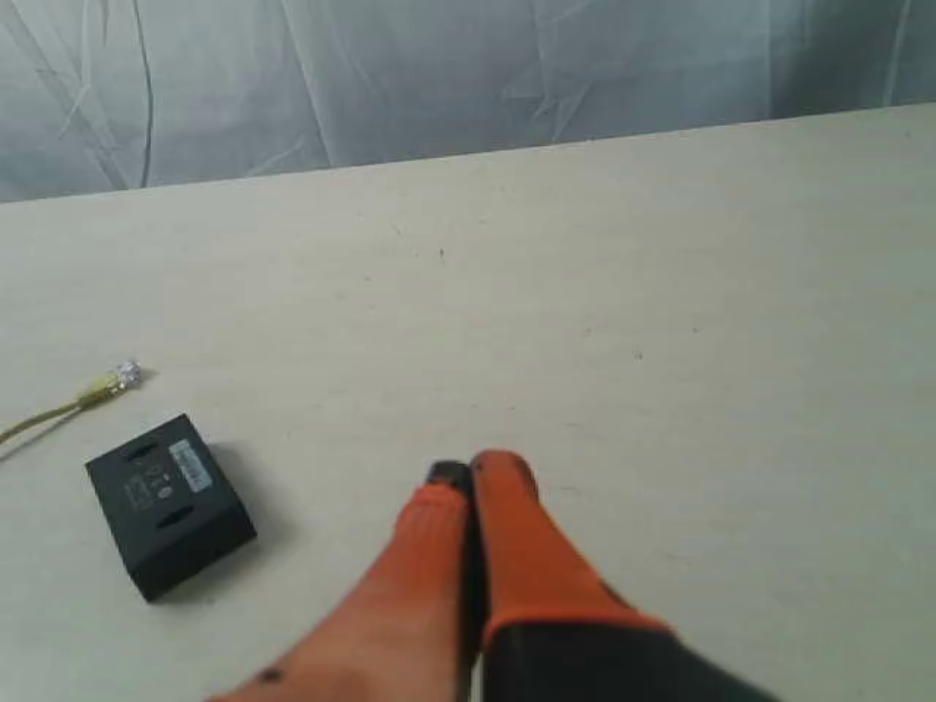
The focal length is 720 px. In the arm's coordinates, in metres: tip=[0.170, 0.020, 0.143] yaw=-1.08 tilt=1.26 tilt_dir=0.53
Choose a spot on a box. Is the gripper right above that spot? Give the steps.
Box: at (168, 505)
Going straight down, the gripper lands: below the picture
Gap right in the picture ≈ -0.150 m
Gap up in the picture ≈ 0.133 m
Picture right, in the arm's axes = (cos(yaw), sin(yaw)) = (cos(-1.08), sin(-1.08)) = (0.471, -0.882)
Picture up, in the arm's axes = (-sin(yaw), cos(yaw)) = (0.882, 0.471)
Move = gap right · picture right + gap up · picture up = -0.150 · (0.471, -0.882) + 0.133 · (0.882, 0.471) = (0.047, 0.195) m
New position = tip + move = (0.170, 0.020) + (0.047, 0.195) = (0.217, 0.215) m
Distance to move = √(0.047² + 0.195²) = 0.201 m
Lined up (within 0.02 m)? 0.201 ≥ 0.02, so no
